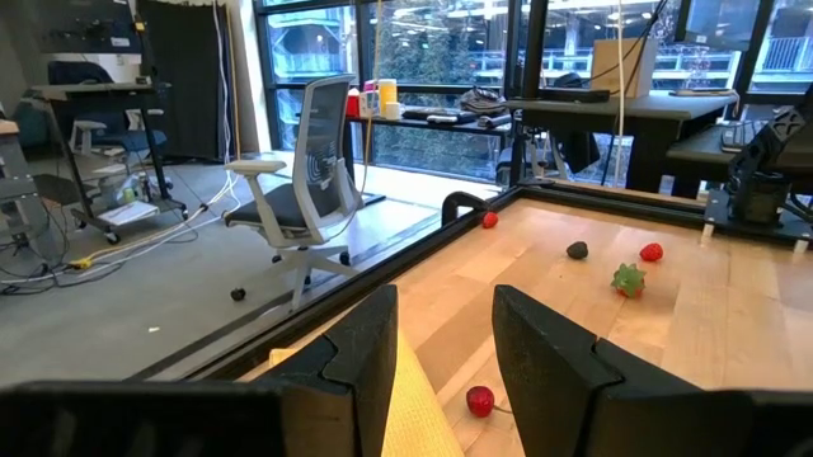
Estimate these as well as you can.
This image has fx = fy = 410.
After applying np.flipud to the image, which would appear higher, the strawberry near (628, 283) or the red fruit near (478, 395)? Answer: The red fruit
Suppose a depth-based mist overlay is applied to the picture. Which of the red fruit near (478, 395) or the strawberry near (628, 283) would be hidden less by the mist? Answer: The red fruit
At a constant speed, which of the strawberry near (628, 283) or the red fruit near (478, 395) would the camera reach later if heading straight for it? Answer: The strawberry
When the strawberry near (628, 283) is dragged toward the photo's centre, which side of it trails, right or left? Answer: Right
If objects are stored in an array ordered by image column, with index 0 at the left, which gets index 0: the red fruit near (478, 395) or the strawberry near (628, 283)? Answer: The red fruit
